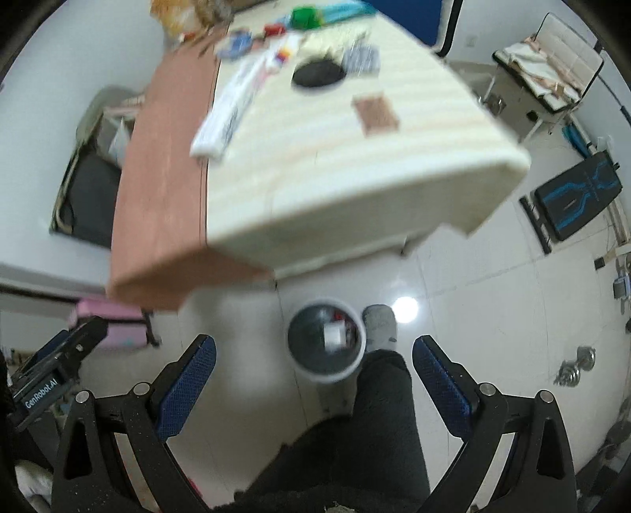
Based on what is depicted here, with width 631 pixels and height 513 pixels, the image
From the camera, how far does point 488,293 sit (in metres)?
0.827

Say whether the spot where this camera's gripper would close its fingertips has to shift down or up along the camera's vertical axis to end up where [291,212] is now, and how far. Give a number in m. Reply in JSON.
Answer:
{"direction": "up", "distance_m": 0.102}

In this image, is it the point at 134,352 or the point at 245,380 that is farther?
the point at 134,352

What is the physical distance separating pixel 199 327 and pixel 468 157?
3.964 ft

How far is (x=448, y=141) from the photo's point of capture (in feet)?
0.811

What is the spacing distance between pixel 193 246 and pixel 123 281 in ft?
0.632

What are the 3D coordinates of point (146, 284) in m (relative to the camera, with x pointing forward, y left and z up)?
(0.388, 0.313, -0.030)

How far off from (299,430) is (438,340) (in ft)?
2.281

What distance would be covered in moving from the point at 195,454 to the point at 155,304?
1.112m

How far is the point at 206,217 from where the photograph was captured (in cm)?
30.2

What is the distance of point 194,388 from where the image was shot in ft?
0.271

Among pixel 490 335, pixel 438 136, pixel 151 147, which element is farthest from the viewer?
pixel 490 335

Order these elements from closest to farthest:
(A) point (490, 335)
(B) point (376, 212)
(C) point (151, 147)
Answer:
1. (B) point (376, 212)
2. (C) point (151, 147)
3. (A) point (490, 335)

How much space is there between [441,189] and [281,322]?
84.5 cm

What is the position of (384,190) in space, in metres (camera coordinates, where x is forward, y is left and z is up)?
(0.270, -0.086, 0.092)

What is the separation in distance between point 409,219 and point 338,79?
25.7cm

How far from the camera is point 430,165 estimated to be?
0.248 meters

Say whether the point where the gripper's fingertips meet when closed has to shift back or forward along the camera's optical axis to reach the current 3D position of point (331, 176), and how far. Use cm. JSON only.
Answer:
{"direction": "forward", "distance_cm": 14.2}

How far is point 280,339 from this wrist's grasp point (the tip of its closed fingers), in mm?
909

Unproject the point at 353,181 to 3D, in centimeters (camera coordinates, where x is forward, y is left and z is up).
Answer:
(26.4, -4.7, 9.9)

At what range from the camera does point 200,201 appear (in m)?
0.310

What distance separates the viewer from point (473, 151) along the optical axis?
23.7 centimetres

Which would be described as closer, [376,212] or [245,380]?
[376,212]

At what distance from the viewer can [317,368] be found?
2.395ft

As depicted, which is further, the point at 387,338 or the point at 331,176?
the point at 387,338

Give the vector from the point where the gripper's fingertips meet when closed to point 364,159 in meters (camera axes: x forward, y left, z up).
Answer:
(0.137, -0.062, 0.167)

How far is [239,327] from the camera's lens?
1038mm
